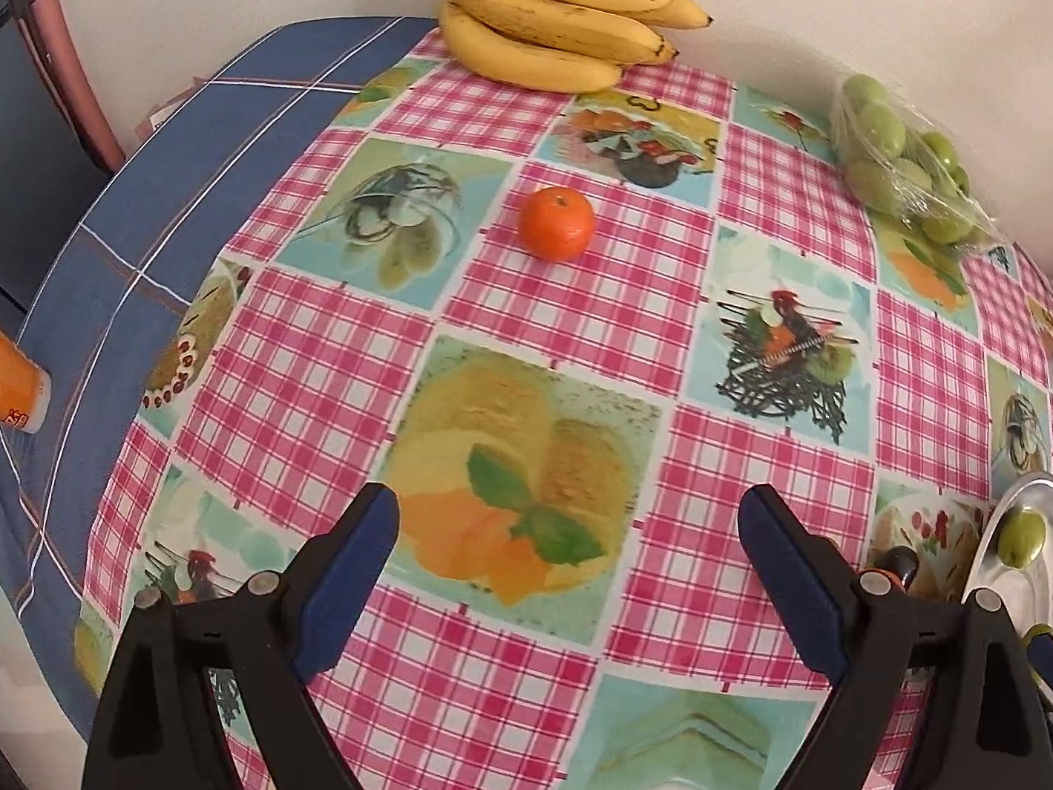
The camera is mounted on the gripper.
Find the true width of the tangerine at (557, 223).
3.8 centimetres
